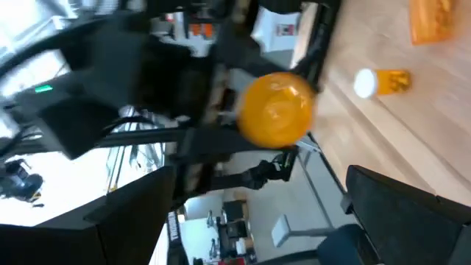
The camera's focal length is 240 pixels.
Toward the white cap at x=365, y=85, the translucent orange medicine bottle must move in the image in this vertical direction: down.
The sideways direction that takes the gripper toward the translucent orange medicine bottle is right.
Horizontally, the gripper falls on this side of the white cap at x=365, y=85 in the photo: left
